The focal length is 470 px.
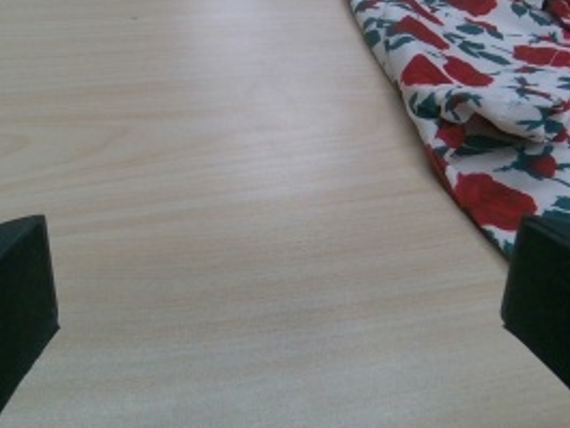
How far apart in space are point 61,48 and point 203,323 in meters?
0.200

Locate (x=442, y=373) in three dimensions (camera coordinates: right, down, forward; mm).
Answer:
(43, 45, 137)

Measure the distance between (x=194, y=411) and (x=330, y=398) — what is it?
3.6 cm

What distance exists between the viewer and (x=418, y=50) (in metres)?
0.239

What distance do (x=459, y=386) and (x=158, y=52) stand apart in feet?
0.726

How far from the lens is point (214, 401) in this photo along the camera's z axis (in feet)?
0.403

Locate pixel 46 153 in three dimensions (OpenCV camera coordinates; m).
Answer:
(-0.100, -0.025, 0.185)

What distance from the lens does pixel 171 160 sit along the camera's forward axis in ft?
0.627

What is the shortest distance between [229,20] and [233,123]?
0.120 meters

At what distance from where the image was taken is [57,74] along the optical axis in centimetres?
23.1

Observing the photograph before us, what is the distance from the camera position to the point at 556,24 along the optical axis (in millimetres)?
326

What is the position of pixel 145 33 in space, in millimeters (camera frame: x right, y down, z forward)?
(-86, -111, 275)

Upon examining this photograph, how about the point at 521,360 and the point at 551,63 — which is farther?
the point at 551,63

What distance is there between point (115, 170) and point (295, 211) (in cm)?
7.5

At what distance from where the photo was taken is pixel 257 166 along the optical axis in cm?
19.4

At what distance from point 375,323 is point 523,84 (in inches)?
6.79

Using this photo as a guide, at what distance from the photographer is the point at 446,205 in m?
0.190

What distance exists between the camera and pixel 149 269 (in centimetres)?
15.0

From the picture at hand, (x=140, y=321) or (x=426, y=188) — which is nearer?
(x=140, y=321)

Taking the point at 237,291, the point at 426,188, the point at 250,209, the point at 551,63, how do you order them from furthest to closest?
1. the point at 551,63
2. the point at 426,188
3. the point at 250,209
4. the point at 237,291

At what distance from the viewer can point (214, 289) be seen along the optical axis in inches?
5.82

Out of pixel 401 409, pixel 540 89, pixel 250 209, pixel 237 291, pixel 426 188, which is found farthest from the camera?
pixel 540 89

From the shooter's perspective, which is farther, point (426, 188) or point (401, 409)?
point (426, 188)
